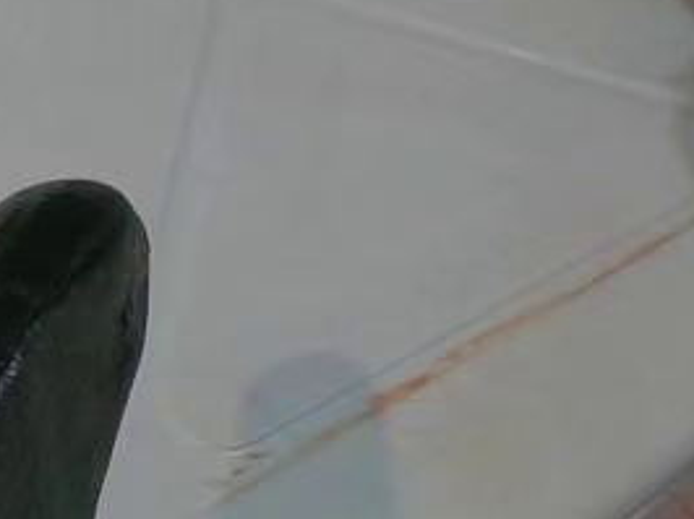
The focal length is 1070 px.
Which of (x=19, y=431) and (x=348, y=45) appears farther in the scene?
(x=348, y=45)

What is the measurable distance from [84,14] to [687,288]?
12.0cm

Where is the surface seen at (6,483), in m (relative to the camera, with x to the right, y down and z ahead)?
(-0.022, 0.014, 0.071)

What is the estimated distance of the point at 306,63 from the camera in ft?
0.656

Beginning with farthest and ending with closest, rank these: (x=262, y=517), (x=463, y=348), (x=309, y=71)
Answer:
(x=309, y=71) → (x=463, y=348) → (x=262, y=517)

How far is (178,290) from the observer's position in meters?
0.158

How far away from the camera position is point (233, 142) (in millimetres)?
182

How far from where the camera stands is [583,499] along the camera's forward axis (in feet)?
0.480

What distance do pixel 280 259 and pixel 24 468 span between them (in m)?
0.094

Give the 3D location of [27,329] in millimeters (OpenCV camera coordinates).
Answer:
(-22, 5, 75)

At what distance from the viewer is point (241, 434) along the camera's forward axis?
5.67 inches

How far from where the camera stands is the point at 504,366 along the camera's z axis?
16.0cm

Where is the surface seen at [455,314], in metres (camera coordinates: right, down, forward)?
(0.017, 0.008, 0.165)

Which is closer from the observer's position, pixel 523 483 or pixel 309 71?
pixel 523 483

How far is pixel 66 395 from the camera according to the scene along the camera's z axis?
82 millimetres

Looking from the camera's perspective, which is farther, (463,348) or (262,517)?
(463,348)

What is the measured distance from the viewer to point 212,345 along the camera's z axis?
0.501 ft

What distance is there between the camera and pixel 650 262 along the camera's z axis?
0.594 feet

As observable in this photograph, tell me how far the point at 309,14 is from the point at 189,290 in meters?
0.076

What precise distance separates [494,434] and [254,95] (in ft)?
0.252

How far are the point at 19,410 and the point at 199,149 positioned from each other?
11.0 centimetres

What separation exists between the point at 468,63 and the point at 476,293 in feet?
0.198

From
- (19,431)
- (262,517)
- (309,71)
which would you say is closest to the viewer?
(19,431)
